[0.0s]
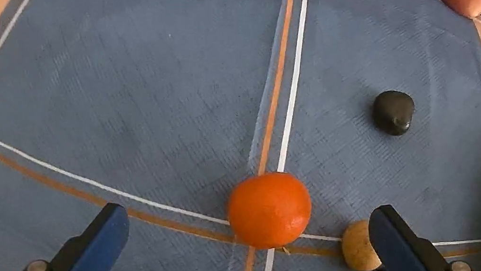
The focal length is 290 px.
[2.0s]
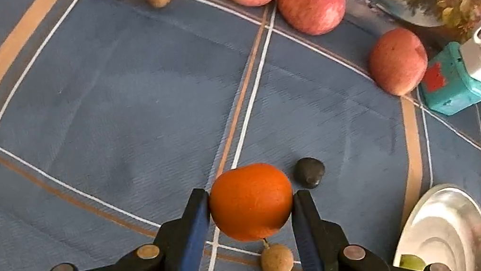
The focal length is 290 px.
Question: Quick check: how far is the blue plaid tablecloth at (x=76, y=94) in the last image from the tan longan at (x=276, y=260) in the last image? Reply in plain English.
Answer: approx 19.9 centimeters

